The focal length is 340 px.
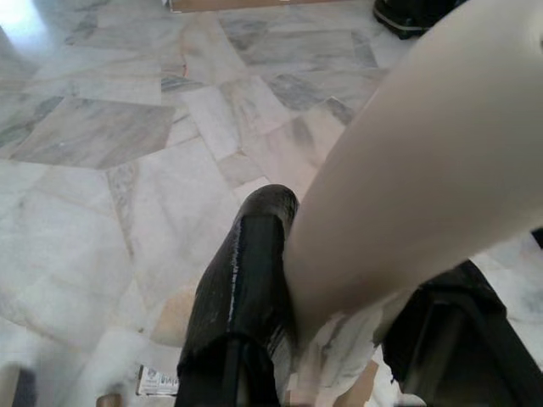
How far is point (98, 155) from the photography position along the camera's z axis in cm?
103.7

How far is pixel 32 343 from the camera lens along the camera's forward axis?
2.404 feet

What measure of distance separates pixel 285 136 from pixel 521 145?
3.506ft

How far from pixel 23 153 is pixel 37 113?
0.18 meters

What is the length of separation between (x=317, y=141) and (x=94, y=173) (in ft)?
2.24

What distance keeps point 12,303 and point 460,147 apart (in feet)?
3.25

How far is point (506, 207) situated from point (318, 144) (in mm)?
1046

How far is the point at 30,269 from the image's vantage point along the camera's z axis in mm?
830

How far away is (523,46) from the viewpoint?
62mm

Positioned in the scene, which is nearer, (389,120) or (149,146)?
(389,120)

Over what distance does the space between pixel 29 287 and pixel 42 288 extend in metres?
0.03

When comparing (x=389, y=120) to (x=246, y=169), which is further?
(x=246, y=169)

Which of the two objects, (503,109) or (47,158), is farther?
(47,158)

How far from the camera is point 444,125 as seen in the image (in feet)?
0.23

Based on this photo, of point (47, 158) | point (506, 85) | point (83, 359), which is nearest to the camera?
point (506, 85)

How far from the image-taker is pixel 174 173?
100.6 cm

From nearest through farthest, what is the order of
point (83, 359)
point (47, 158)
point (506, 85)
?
point (506, 85) < point (83, 359) < point (47, 158)

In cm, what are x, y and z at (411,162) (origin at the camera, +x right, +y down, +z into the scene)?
(3.0, -0.8, 7.4)

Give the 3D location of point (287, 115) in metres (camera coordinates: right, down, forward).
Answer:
(0.045, -0.285, 1.170)

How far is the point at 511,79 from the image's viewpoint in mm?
62

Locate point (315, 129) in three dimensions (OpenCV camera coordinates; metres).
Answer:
(0.137, -0.232, 1.140)

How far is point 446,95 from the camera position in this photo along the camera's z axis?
6.8 centimetres

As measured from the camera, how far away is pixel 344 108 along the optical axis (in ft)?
3.96
